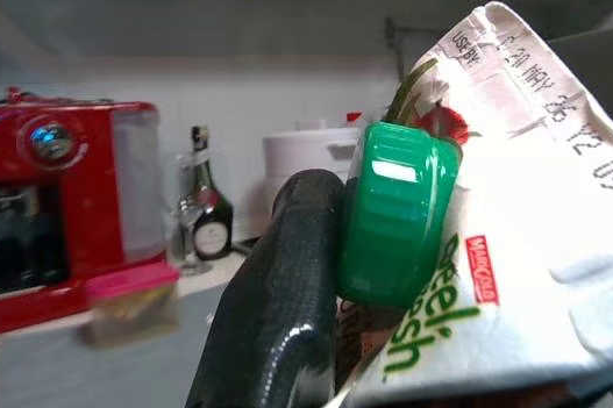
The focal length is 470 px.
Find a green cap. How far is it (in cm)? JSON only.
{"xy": [389, 215], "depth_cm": 6.8}
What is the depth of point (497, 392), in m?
0.074
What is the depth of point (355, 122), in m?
1.074
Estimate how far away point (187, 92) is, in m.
0.941
